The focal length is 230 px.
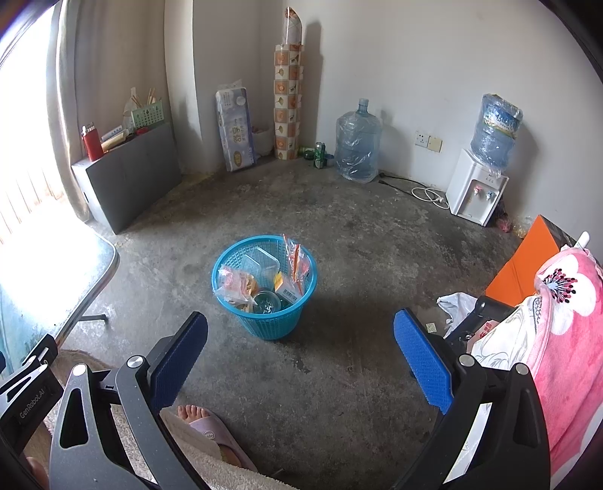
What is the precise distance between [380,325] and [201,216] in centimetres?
91.7

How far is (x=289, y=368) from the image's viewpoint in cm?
58.9

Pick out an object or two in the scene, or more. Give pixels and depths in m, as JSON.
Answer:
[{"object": "basket", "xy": [241, 259], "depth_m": 0.608}]

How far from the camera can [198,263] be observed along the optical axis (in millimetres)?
848

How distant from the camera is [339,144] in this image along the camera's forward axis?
50.44 inches

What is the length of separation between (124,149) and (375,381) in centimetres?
139.9

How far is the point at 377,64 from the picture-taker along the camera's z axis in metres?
1.013

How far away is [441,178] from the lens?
50.81 inches

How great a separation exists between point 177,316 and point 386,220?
98.5 centimetres

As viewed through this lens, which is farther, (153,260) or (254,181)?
(254,181)

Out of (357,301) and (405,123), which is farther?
(405,123)

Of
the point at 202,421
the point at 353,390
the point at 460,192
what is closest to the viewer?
the point at 202,421

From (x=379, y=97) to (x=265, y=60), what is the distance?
32.85 inches

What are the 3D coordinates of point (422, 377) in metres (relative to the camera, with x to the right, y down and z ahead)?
(0.050, 0.052, 0.075)

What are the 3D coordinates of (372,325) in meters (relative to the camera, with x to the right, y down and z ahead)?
(0.232, 0.239, 0.683)

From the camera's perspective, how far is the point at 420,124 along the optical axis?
45.07 inches

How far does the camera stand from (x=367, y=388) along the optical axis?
1.780ft

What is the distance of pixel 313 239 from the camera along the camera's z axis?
0.956m
